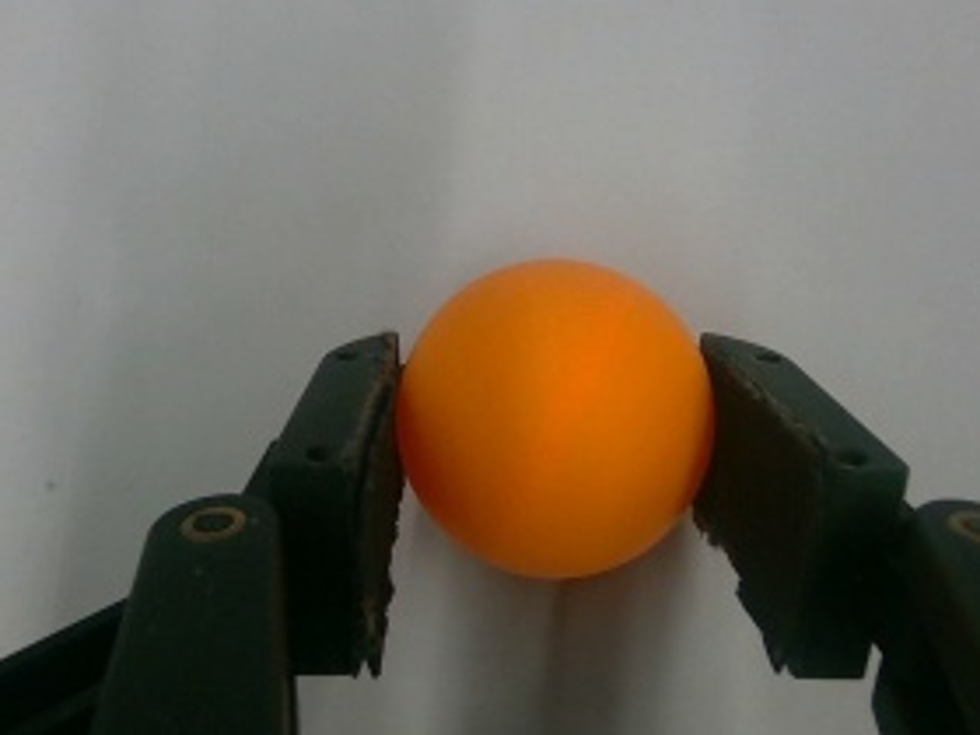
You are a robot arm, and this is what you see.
From this photo, how wide is the small orange ball? Measure in metres. Roughly is fine. around 0.03 m
Work out how far the small orange ball is from the camera's viewpoint. Measure in metres. Roughly is fine. around 0.07 m
